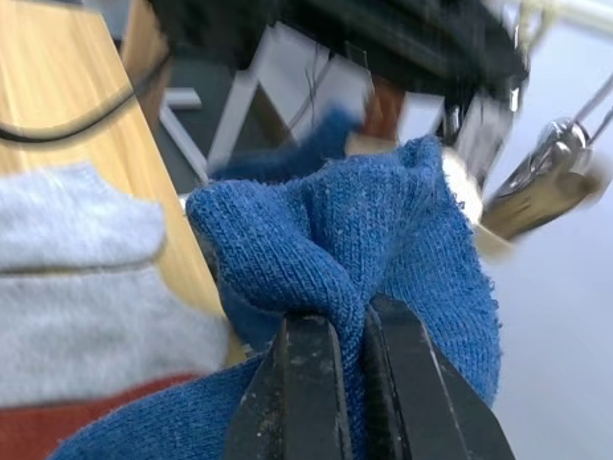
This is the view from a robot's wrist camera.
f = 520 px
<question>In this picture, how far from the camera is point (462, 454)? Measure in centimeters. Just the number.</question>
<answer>6.1</answer>
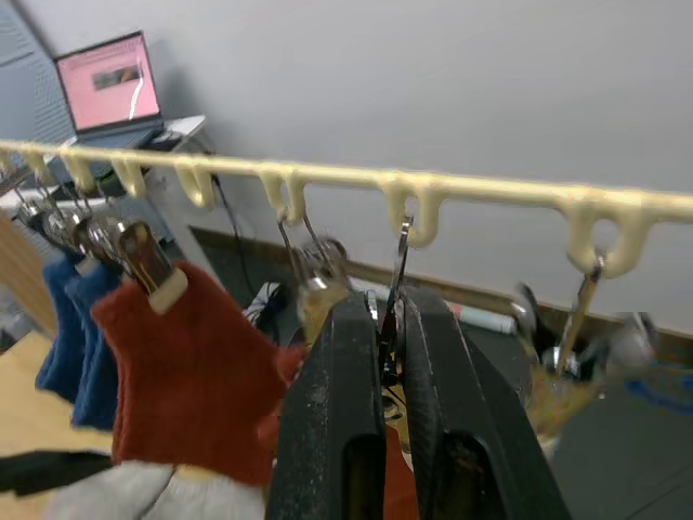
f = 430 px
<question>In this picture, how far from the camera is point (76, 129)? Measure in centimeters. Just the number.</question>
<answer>119.5</answer>
